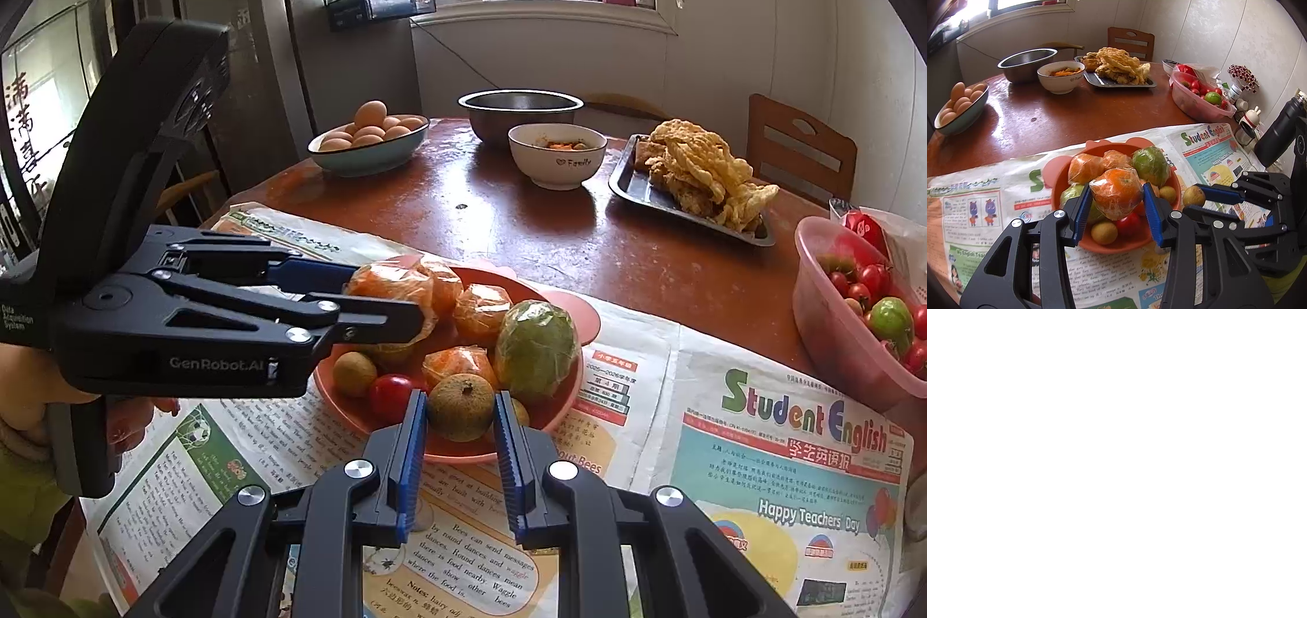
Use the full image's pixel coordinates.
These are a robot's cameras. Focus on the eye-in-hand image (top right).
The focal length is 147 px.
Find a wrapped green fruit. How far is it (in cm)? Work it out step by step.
Pixel: (1151, 165)
Edges: (1143, 148), (1161, 187)
Apparent size = sqrt((1161 - 1143)**2 + (187 - 148)**2) = 43 px
Actual size ~ 5.2 cm
Distance from the camera = focal length * actual size / apparent size = 147 * 5.2 / 43 = 17.8 cm
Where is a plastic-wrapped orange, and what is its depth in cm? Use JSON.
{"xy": [1117, 192], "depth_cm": 10.5}
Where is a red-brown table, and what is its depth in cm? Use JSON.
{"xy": [1045, 118], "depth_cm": 25.0}
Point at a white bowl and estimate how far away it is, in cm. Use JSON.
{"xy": [1061, 77], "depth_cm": 25.3}
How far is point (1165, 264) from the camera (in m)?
0.133
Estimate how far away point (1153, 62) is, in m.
1.049
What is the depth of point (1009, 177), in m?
0.159
